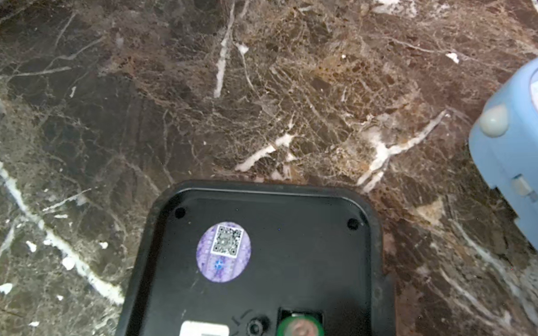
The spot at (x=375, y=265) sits 4.4 inches from the camera.
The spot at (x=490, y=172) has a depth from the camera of 5.3 inches.
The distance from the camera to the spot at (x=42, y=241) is 7.3 inches.
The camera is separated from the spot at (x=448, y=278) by 5.4 inches.
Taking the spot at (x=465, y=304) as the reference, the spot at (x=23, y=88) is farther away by 4.4 inches.
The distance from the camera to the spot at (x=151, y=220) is 5.2 inches.
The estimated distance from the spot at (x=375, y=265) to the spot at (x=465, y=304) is 2.3 inches.
